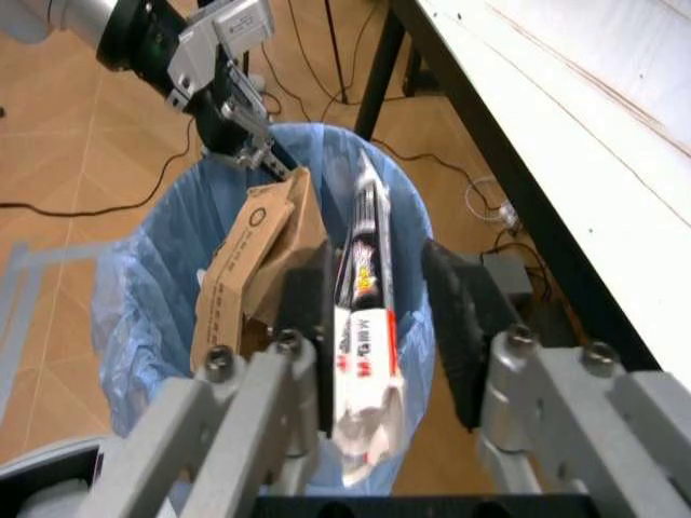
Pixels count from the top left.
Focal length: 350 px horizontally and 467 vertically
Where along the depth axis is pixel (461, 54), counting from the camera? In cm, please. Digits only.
39.5

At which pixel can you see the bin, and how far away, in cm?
(140, 290), 25.0 centimeters

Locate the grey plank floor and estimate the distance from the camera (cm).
not in the image

